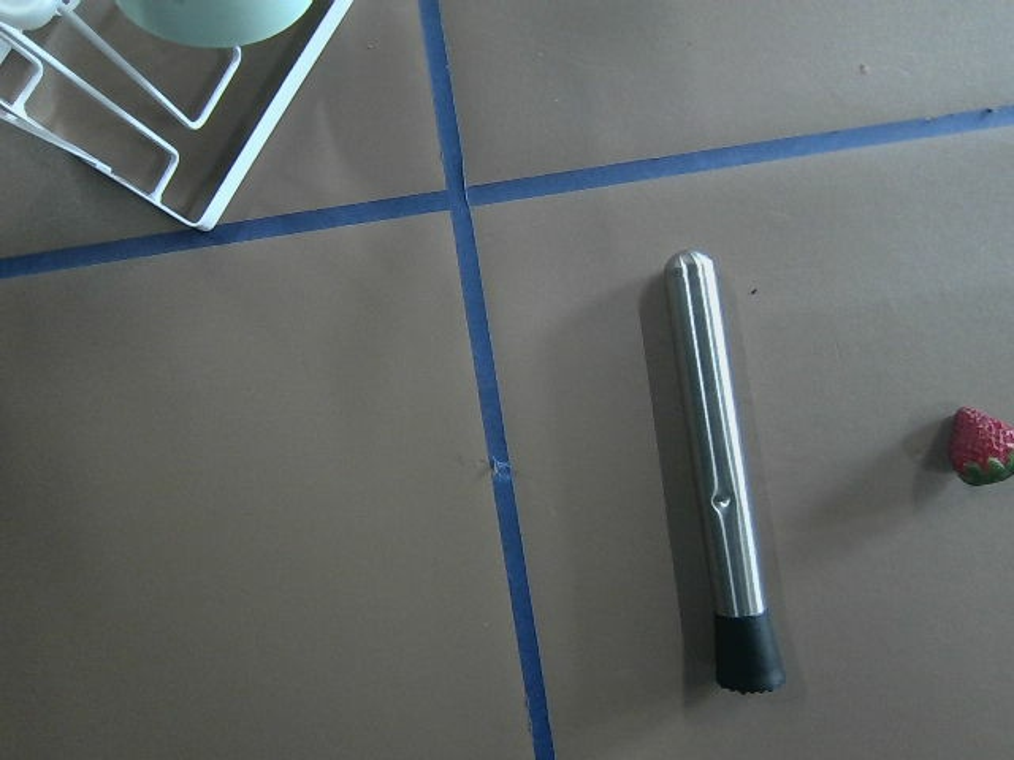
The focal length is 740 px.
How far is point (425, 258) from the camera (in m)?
0.359
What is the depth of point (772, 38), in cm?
35.9
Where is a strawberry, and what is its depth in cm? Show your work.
Location: (979, 436)
Endpoints: (981, 412), (981, 483)
Size in the image = 483 − 412 = 71 px
True size ≈ 3.4 cm
Depth = focal length × true size / size in the image = 740 × 3.4 / 71 = 35.4 cm
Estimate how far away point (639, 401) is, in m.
0.361
